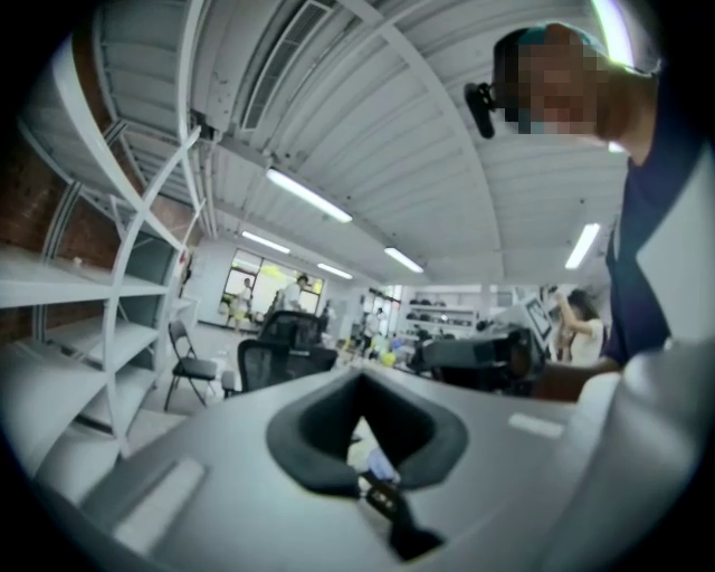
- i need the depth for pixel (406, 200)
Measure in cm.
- 208 centimeters or so.
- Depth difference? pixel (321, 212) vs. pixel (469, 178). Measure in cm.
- Roughly 126 centimeters farther from the camera.
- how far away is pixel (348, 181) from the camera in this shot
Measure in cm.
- That's 196 centimeters.
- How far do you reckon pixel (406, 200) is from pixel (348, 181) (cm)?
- Best guess: 81 centimeters.
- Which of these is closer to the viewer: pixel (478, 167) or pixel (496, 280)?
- It looks like pixel (478, 167) is nearer.
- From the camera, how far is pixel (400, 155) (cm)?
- It's about 146 centimeters away.
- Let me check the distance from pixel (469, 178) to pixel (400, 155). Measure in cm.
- Best guess: 80 centimeters.
